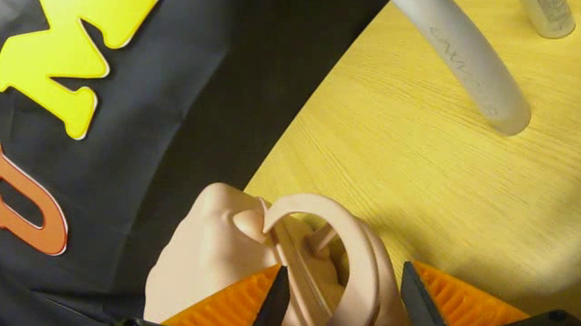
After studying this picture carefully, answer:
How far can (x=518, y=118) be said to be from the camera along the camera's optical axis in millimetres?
151

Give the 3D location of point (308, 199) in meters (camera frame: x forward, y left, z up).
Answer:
(0.185, -0.011, -0.027)

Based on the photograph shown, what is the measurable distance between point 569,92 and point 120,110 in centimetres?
60.7

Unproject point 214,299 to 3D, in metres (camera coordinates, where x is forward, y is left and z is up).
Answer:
(0.108, 0.036, -0.066)

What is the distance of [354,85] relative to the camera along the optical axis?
0.404 m

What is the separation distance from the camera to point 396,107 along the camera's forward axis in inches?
11.87

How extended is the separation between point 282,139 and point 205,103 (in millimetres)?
160

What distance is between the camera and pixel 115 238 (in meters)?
0.566

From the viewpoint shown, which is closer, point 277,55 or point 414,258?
point 414,258

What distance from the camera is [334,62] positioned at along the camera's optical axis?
489 millimetres

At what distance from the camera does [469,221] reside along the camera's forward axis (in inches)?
6.73

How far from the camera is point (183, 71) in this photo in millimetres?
432

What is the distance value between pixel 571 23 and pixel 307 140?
394 millimetres

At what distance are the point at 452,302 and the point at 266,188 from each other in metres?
0.407

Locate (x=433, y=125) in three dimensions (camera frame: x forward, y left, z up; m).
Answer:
(0.243, -0.134, 0.040)

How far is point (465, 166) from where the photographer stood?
7.70 inches

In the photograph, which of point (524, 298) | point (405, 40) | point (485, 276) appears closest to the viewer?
point (524, 298)

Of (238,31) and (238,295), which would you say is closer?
(238,295)

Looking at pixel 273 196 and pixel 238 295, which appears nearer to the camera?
pixel 238 295

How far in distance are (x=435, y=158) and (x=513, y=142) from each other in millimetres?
73

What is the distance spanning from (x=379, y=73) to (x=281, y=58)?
18.1cm

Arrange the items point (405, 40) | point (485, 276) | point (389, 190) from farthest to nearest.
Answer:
point (405, 40), point (389, 190), point (485, 276)

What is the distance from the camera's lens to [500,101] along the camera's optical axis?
142mm
